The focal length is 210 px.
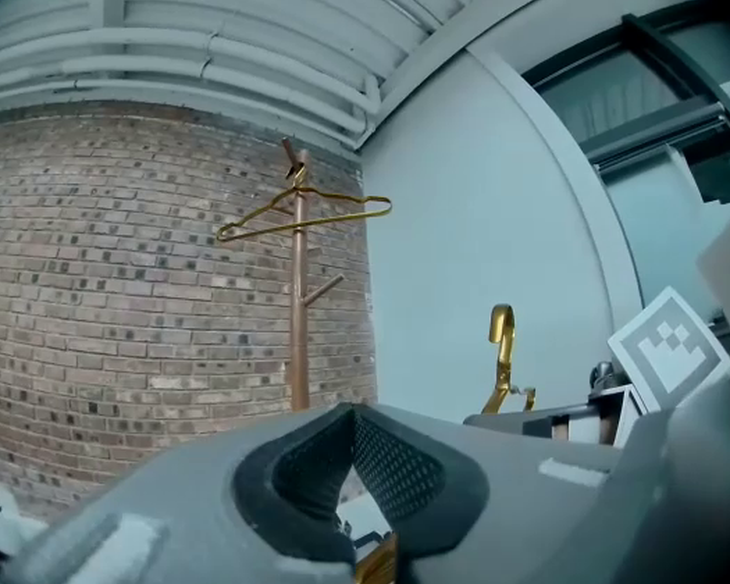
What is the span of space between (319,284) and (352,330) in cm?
29.5

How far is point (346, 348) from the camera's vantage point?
1031 millimetres

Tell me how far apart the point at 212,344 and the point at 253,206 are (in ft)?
2.152

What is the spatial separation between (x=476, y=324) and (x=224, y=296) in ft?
3.205

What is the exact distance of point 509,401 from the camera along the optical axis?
58.0cm

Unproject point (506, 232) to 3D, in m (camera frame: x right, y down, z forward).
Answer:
(0.504, -0.213, 0.669)

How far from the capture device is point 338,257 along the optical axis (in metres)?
1.129

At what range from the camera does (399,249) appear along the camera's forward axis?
3.538 ft

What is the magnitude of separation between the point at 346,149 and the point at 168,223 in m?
1.258

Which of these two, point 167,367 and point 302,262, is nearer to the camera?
point 302,262

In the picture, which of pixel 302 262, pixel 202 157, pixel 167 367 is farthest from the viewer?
pixel 202 157

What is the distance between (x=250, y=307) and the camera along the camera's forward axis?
2.591 ft

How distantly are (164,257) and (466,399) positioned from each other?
1.290 metres

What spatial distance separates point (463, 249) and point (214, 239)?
3.360ft

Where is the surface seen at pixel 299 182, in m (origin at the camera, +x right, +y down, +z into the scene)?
(-0.141, -0.245, 0.427)

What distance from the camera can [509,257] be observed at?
65.6cm

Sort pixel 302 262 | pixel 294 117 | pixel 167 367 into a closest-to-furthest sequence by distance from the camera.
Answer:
pixel 302 262, pixel 167 367, pixel 294 117

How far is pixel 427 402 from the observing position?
832 millimetres

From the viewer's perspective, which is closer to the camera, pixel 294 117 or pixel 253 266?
pixel 253 266

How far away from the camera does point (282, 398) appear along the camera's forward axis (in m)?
0.780

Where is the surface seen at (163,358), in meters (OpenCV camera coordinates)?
(-0.722, 0.231, 0.539)

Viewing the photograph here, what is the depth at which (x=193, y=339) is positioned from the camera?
0.626 metres

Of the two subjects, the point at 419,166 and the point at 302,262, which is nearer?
the point at 302,262
